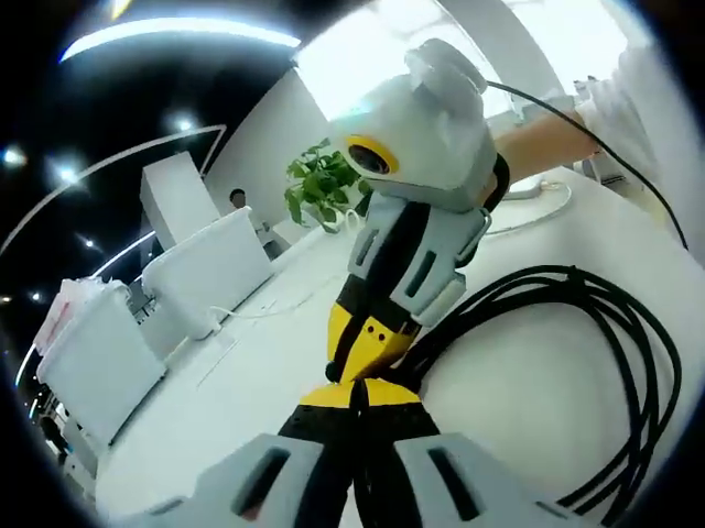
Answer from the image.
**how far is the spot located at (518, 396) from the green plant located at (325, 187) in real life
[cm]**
roughly 76.7 cm

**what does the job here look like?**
it looks like someone is using grippers to handle or coil a black cable on a table.

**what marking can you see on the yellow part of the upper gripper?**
small dark round dots

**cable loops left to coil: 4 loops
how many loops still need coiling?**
4 loops

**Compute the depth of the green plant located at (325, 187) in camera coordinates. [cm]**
Approximately 74.3 cm.

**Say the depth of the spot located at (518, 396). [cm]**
8.0 cm or so.

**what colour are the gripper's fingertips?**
the fingertips are yellow.

